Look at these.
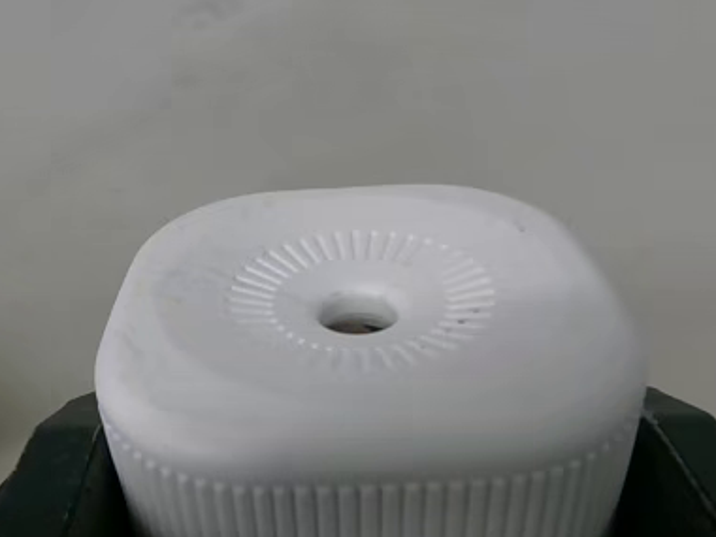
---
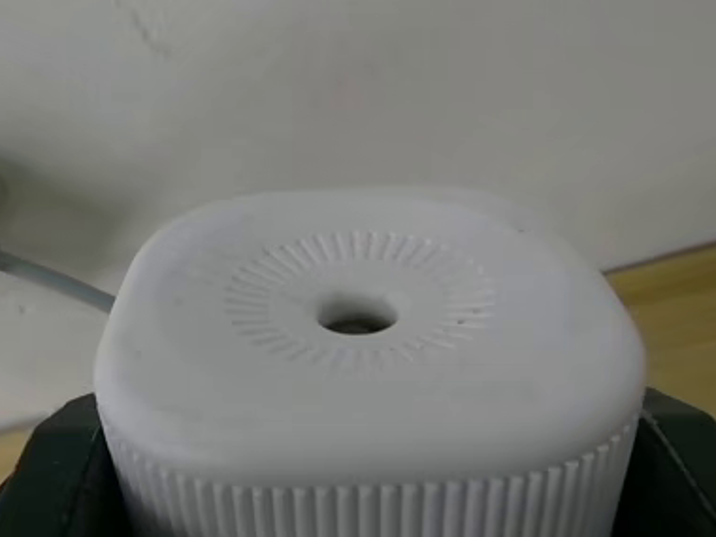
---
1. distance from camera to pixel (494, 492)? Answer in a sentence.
Pixel (494, 492) appears at a camera distance of 0.06m.
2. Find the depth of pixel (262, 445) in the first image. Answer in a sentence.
The depth at pixel (262, 445) in the first image is 0.06m.
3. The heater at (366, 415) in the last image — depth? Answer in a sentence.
The camera is separated from the heater at (366, 415) in the last image by 0.06m.
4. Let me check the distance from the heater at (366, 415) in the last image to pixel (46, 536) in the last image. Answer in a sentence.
The distance of the heater at (366, 415) in the last image from pixel (46, 536) in the last image is about 0.03m.
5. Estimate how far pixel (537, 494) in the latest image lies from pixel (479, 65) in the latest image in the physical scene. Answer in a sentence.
Measured in 3D, the distance from pixel (479, 65) in the latest image to pixel (537, 494) in the latest image is 0.14m.
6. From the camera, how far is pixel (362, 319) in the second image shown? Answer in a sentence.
The image puts pixel (362, 319) in the second image shown at a depth of 0.09m.
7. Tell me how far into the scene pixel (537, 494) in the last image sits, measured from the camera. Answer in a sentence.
The z-distance from the camera to pixel (537, 494) in the last image is 0.07m.
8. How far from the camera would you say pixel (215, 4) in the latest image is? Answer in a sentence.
The depth at pixel (215, 4) in the latest image is 0.17m.
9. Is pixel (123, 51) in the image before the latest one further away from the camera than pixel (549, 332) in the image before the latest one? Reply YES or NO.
YES
